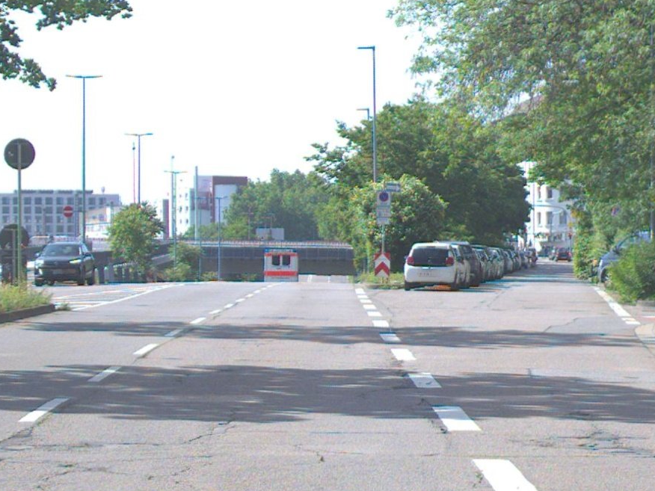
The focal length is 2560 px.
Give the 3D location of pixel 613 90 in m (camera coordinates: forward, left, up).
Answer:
(73.77, -8.25, 4.46)

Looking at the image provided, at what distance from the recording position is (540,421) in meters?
21.1

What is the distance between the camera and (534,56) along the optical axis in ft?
200

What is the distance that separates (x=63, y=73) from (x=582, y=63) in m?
18.9

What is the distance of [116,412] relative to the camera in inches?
835

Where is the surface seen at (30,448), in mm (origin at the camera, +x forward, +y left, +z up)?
(18054, 2084, -1415)

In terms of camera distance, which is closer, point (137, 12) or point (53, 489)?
point (53, 489)

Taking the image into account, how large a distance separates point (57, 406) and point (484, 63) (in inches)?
1646

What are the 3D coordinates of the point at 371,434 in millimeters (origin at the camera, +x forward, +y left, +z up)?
(19716, -340, -1444)

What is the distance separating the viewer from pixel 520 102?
6043 centimetres

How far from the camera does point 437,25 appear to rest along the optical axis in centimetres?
6577

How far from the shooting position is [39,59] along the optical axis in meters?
44.9

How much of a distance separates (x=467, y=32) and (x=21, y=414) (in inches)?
1701

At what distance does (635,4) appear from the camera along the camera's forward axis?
59273mm

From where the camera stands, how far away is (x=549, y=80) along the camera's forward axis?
61.3 meters

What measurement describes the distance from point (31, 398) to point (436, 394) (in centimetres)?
421

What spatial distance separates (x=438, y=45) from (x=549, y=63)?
5061mm

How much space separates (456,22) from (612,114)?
26.5 feet

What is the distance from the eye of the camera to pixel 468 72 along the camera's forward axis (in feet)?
215
